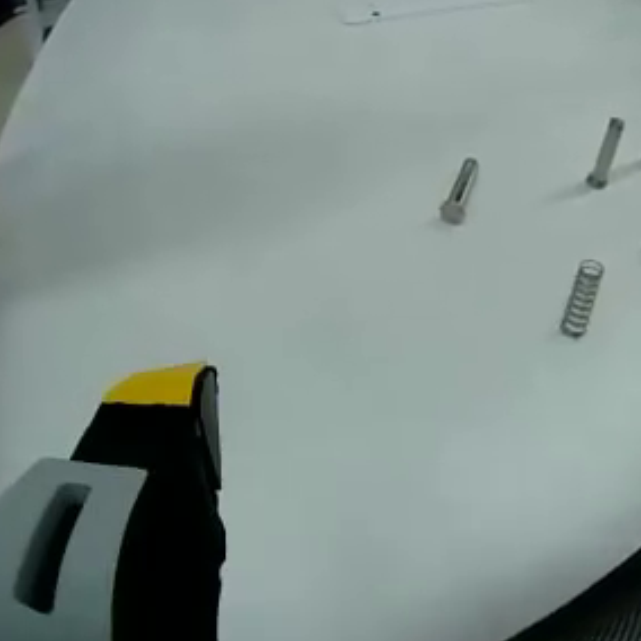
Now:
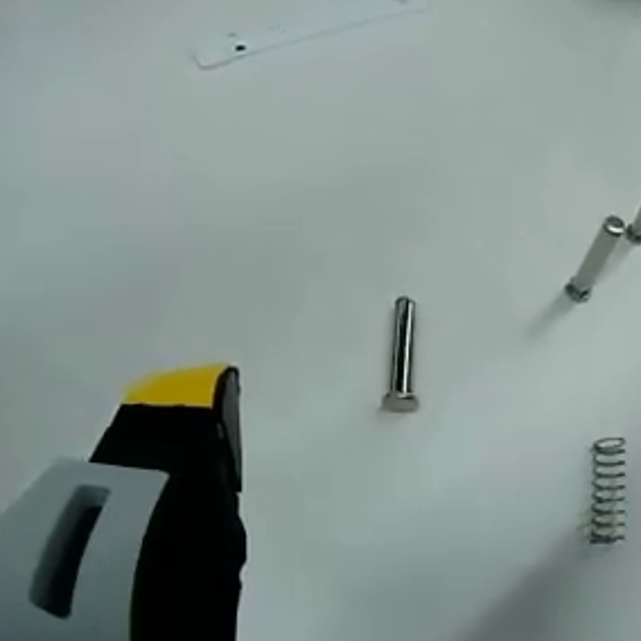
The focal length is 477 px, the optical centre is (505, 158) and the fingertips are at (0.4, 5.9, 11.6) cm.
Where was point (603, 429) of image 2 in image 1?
[592, 264]
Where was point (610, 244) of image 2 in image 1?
[615, 139]
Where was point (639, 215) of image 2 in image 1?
out of view
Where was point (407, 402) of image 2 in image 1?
[458, 213]
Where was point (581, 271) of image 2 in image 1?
[598, 164]
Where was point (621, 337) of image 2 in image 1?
[622, 216]
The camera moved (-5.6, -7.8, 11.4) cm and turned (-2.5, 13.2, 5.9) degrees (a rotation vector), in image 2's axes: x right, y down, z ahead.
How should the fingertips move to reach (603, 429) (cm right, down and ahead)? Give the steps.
Same point in image 1: (592, 264)
Lens distortion: too large to triangulate
Estimated depth ≈ 20.3 cm
Right of the camera ≈ 4.8 cm
Down from the camera ≈ 13.3 cm
Offset = (right, down, depth) - fingertips = (4.8, 13.3, 20.3) - (0.4, 5.9, 11.6) = (4.4, 7.4, 8.7) cm
Between the fingers? no
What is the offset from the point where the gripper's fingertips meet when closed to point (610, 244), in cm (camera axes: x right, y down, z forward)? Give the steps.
Same point in image 1: (615, 139)
Lens distortion: small
Corrected for the turn = (615, 139) rotated by (2.5, -13.2, -5.9) degrees = (500, 113)
Parallax in y = 113 - 244 = -131 px
Pixels from centre = 113 - 158 = -45 px
Depth = (focal length * move down - pixels from centre * move ahead) / parallax = (477 * (-7.8) - (-45) * 11.4) / (-131) = (-3720.6 - (-513)) / (-131) = -3207.6 / (-131) = 24.5 cm
Right of the camera ≈ 5.6 cm
Down from the camera ≈ 4.6 cm
Offset = (right, down, depth) - fingertips = (5.6, 4.6, 24.5) - (0.4, 5.9, 11.6) = (5.2, -1.3, 12.9) cm
Between the fingers? no
